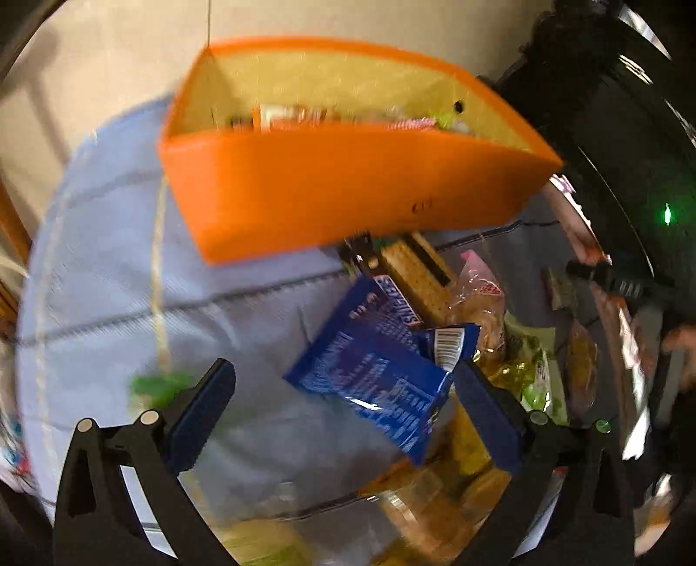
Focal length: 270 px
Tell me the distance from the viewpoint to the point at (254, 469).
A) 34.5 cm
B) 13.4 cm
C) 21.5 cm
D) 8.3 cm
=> B
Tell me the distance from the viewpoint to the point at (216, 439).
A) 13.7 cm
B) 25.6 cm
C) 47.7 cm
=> A
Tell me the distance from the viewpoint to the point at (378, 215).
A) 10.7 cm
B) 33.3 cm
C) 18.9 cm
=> C
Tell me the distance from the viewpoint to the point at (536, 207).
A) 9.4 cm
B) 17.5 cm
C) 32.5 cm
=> C
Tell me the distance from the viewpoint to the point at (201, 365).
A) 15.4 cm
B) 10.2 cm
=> A
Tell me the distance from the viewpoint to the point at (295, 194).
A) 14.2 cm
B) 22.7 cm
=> A
